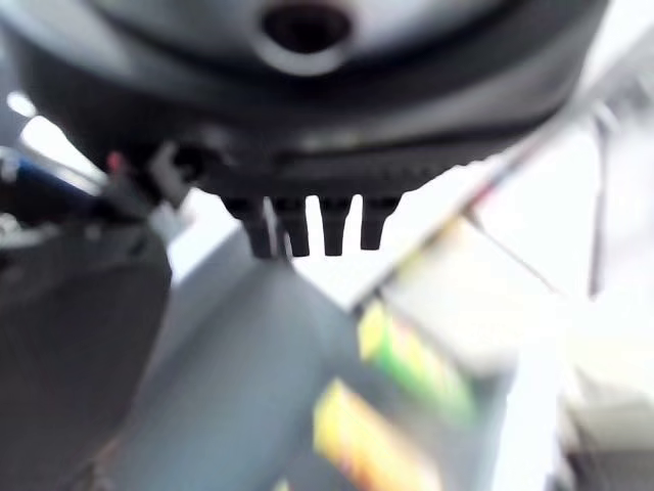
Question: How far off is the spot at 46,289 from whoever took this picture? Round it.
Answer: 2 inches

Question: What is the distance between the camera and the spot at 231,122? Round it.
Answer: 2 inches

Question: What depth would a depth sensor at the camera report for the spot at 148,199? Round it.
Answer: 3 inches

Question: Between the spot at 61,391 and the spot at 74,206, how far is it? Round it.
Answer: 2 inches

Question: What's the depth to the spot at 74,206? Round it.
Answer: 4 inches

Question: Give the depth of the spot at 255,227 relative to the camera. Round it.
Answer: 4 inches

